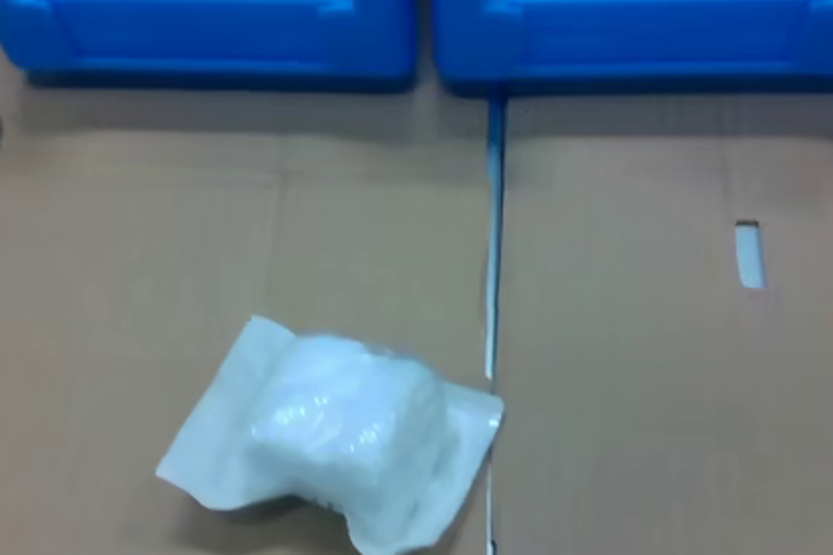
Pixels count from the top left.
### Could you tell me whether the white cotton packet at (x=328, y=421) would fit into a gap 4.4in wide?
A. Yes
B. No
A

### How long is it, the white cotton packet at (x=328, y=421)?
A. 14.7in
B. 6.9in
C. 31.3in
D. 3.2in
D

### Camera-wise, the white cotton packet at (x=328, y=421) or the bin at (x=248, y=15), which is closer?
A. the bin
B. the white cotton packet
B

